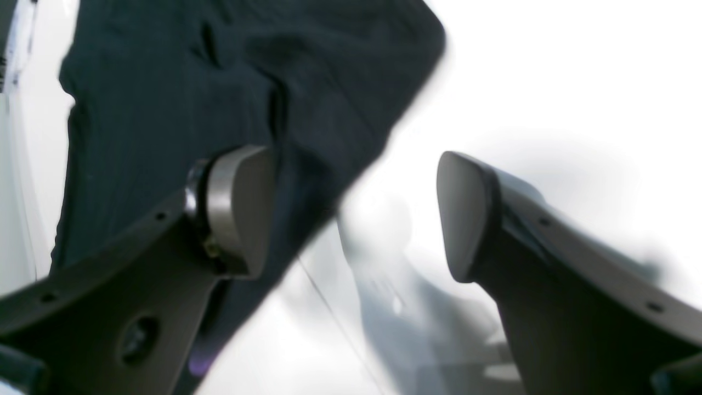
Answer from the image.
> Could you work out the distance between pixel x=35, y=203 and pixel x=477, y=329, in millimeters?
Best guess: 704 millimeters.
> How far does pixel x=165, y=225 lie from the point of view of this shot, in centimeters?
That's 7 centimeters.
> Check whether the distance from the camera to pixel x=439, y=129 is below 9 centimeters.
No
